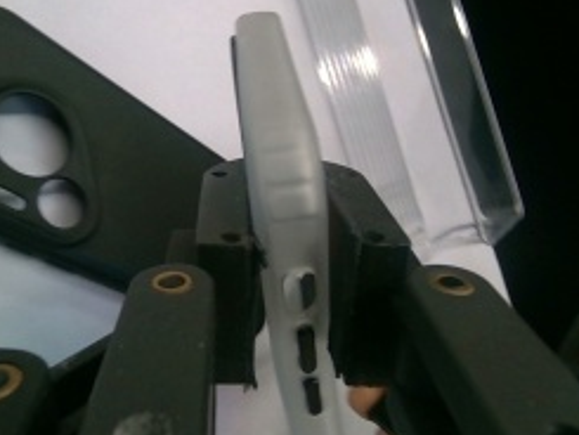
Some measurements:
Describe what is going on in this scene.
A dark gripper is holding a translucent whitish case on its edge, with the openings along its side showing. Behind it, a dark phone case and a clear plastic item rest on a white surface. The far right of the view is very dark.

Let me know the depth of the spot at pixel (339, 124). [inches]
14.0 in

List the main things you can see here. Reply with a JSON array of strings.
["robot gripper", "translucent whitish case", "dark phone case", "clear plastic item", "white surface"]

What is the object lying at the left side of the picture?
It is a dark phone case with round camera openings.

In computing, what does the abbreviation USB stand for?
Universal Serial Bus

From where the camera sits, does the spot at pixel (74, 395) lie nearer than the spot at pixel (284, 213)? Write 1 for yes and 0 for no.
1

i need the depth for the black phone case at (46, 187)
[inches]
6.6 in

